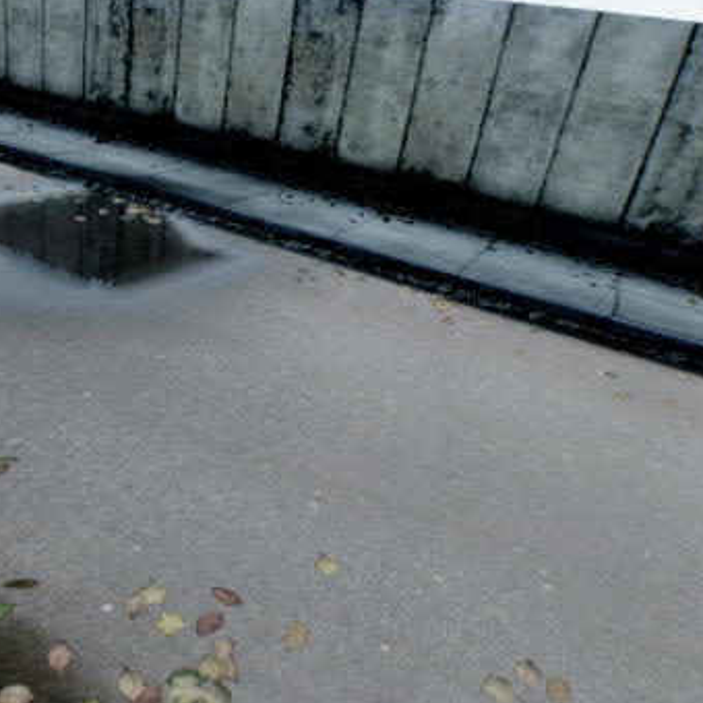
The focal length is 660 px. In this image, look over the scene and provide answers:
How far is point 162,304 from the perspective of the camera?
22.0 feet

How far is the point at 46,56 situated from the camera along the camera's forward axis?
45.3 feet

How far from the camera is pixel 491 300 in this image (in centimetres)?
886

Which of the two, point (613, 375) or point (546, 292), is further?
point (546, 292)

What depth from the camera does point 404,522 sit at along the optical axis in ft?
14.4

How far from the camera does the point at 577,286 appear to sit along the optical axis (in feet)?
31.3

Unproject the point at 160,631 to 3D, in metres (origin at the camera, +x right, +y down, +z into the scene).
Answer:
(-0.95, 1.38, 3.17)

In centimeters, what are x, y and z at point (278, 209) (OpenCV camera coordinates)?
(-122, -226, 1044)

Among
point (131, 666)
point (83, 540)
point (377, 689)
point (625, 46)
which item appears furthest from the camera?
point (625, 46)

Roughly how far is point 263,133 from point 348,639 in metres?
10.9

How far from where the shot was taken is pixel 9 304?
5.95 meters

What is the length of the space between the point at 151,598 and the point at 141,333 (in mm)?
3180

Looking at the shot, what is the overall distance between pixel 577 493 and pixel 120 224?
6.75 metres

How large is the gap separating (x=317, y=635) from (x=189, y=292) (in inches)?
181

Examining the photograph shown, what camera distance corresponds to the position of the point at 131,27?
12838 mm

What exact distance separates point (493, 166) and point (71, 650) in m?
10.1

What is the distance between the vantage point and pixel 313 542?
13.2 ft

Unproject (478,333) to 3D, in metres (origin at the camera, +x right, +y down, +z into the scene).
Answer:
(1.36, -0.21, 7.75)

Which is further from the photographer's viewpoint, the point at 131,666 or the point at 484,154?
the point at 484,154

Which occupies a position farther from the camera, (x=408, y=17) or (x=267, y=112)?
(x=267, y=112)

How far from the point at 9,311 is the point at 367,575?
13.8ft

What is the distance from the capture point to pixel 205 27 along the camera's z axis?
40.3 ft

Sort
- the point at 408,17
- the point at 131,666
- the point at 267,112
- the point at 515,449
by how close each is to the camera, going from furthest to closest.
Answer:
1. the point at 267,112
2. the point at 408,17
3. the point at 515,449
4. the point at 131,666
